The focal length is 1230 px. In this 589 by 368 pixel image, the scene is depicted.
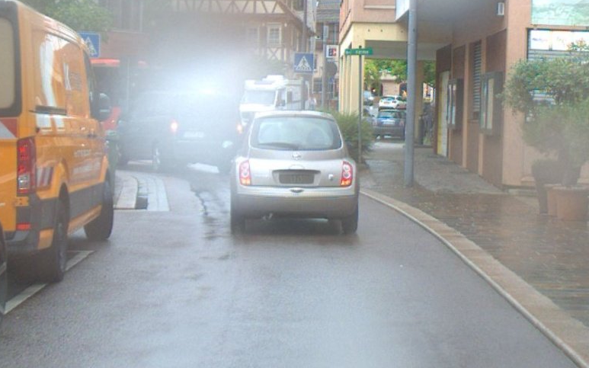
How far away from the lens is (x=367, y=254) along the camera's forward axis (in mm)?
13347

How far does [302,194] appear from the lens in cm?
1513

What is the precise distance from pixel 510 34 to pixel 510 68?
2.00 feet

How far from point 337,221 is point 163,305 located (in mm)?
6183

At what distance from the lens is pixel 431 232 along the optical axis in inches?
623

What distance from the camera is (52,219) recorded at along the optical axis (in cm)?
1019

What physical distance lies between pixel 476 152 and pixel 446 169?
1.45 metres

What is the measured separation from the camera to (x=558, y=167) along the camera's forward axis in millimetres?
19373

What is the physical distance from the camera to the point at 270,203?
15124 mm

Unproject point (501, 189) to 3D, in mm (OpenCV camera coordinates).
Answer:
(4076, 101, 24077)

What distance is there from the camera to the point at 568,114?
17.9 m

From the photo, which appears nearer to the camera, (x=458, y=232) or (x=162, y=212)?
(x=458, y=232)

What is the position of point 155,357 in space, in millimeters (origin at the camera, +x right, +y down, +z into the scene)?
(-845, 1006, 7635)

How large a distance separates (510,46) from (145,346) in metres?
16.6

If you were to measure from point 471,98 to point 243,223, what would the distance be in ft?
49.1

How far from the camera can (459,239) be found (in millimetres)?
14345

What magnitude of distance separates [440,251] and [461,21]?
18402mm

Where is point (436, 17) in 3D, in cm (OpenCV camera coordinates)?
(366, -406, 3126)

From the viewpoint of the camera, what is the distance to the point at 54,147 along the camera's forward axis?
10458 mm
